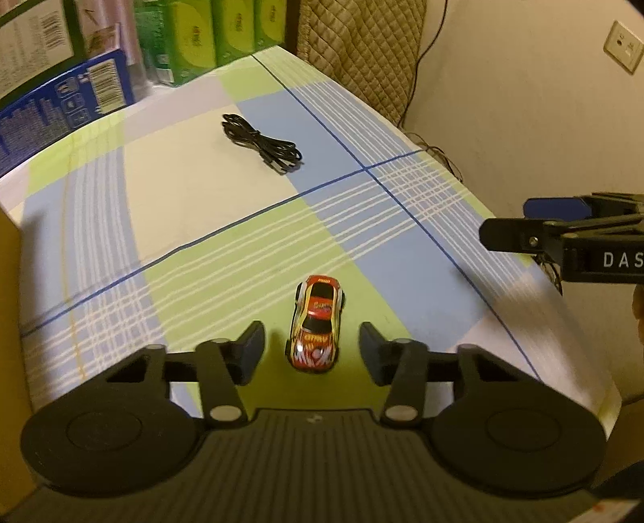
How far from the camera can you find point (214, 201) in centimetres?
24.6

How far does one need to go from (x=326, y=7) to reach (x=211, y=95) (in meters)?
0.368

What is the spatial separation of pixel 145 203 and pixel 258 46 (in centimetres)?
36.4

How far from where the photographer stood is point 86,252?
206 millimetres

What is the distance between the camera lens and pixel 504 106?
57.4 cm

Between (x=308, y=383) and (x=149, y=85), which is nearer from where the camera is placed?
(x=308, y=383)

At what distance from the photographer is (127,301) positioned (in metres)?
0.190

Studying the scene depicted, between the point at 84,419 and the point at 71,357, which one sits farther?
the point at 71,357

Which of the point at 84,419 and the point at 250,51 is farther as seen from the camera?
the point at 250,51

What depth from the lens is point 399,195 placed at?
10.66 inches

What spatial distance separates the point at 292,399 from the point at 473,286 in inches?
6.67

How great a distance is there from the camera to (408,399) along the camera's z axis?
6.5cm

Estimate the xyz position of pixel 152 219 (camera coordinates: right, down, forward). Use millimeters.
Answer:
(-139, -30, 230)

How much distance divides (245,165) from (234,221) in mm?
67

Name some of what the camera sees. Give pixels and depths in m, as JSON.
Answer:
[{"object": "toy car", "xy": [317, 322], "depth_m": 0.179}, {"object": "counter", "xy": [403, 258], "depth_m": 0.234}]

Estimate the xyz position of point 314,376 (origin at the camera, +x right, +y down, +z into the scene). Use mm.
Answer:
(0, 77, 180)

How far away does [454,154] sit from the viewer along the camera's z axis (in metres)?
0.789

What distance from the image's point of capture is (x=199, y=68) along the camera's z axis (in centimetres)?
35.6
